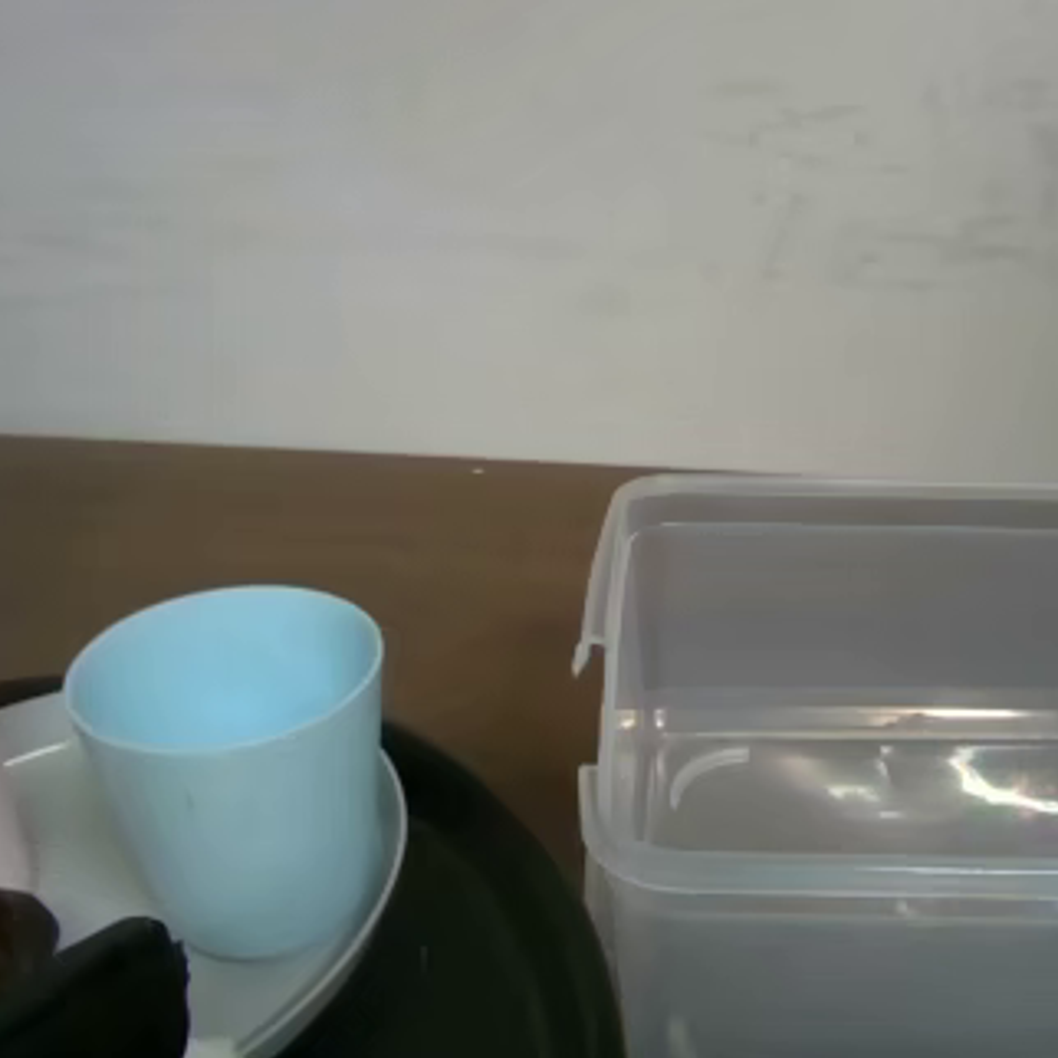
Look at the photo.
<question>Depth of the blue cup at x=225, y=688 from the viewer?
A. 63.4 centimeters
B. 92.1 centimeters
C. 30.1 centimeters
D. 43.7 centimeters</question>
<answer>C</answer>
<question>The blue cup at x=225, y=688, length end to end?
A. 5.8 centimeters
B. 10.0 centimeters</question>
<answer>B</answer>
